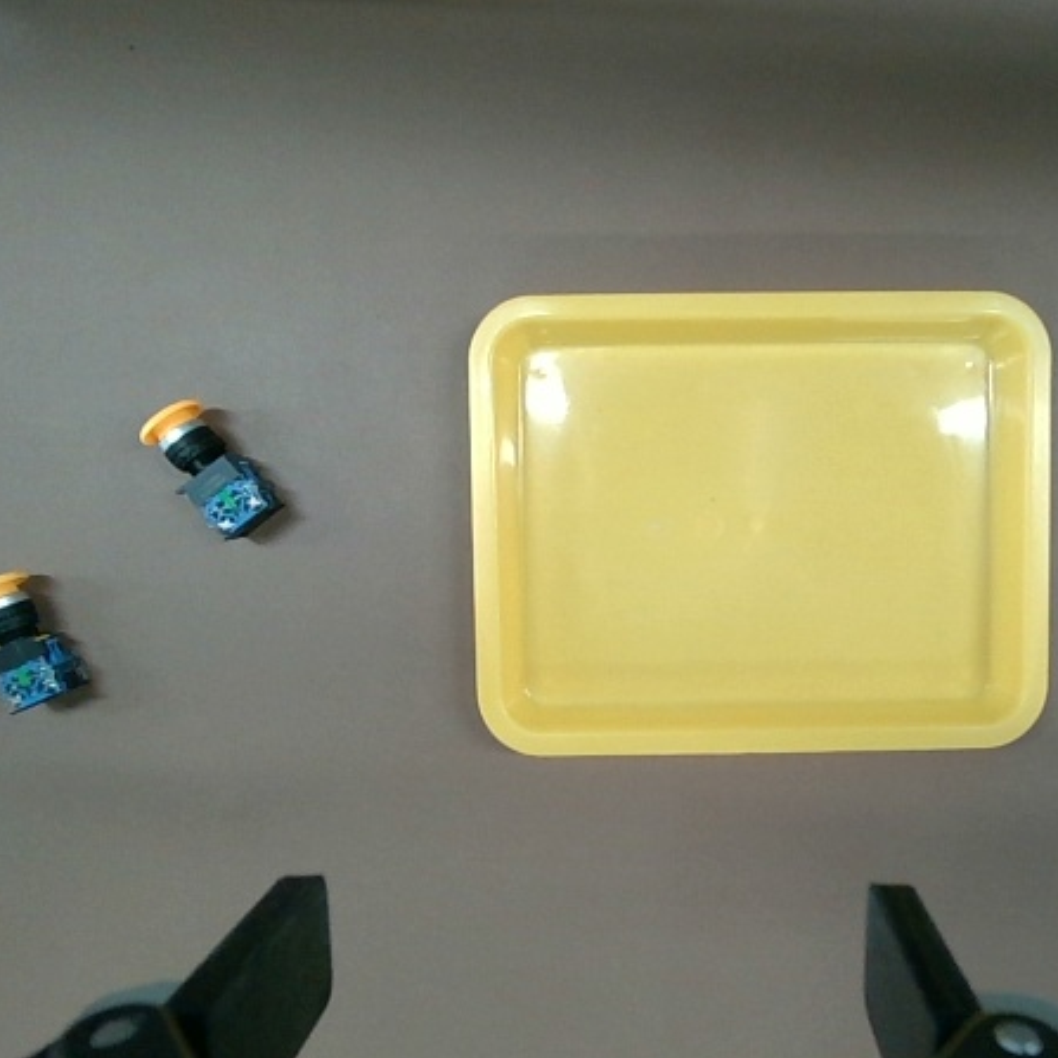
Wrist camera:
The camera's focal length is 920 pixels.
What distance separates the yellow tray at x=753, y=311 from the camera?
I'd say 525 mm.

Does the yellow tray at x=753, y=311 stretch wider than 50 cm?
no

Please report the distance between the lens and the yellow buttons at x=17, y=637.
Around 534 mm.

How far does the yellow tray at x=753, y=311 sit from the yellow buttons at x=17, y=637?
The distance is about 471 mm.

